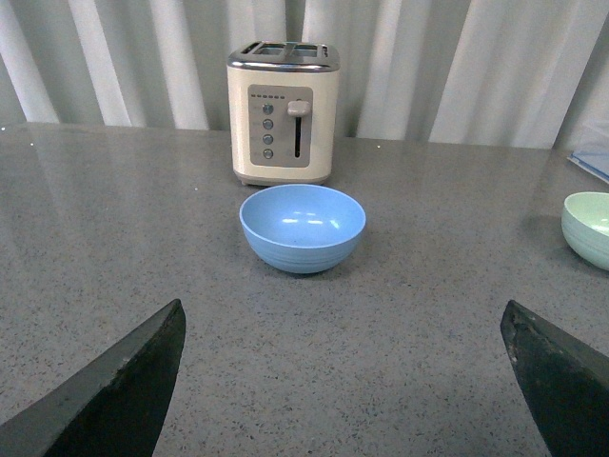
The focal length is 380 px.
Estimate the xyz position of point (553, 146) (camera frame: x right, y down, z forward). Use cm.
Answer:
(53.6, -18.9, 80.9)

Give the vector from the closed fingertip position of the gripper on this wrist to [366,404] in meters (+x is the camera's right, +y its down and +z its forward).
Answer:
(0.037, 0.104, 0.178)

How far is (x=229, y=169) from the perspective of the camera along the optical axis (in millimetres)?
637

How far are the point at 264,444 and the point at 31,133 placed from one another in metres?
0.814

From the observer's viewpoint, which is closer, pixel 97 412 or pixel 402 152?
pixel 97 412

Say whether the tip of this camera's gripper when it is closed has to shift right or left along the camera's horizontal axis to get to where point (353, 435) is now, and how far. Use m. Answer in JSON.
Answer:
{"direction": "right", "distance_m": 0.025}

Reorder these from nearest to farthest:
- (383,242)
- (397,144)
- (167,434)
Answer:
(167,434) < (383,242) < (397,144)

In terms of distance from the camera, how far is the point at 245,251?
0.439 metres

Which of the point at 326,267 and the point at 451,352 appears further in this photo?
the point at 326,267

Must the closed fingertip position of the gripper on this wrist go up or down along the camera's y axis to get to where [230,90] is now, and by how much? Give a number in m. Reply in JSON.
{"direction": "up", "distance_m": 0.212}

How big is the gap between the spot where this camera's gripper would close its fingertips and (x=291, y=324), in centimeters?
25.1

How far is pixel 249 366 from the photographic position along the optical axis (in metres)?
0.305

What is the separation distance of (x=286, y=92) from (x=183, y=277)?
0.265m

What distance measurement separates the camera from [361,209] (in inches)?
16.28

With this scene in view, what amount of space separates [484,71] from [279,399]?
2.380 ft

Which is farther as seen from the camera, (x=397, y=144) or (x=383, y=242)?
(x=397, y=144)

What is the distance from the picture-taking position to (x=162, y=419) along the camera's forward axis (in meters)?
0.089

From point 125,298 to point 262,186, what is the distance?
280 millimetres

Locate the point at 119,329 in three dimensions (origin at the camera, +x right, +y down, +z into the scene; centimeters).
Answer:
(-16.3, 8.4, 33.2)

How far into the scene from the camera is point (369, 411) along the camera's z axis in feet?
0.900

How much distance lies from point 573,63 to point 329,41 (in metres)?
0.458

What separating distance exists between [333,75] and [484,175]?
34.2 cm

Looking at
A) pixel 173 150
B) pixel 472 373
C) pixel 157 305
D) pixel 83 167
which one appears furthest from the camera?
pixel 173 150

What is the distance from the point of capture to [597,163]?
2.305 feet

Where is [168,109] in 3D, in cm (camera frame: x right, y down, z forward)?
(-29.1, -26.8, 81.2)

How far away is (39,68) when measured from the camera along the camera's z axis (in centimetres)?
76.7

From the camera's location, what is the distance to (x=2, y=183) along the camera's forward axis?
56.7 cm
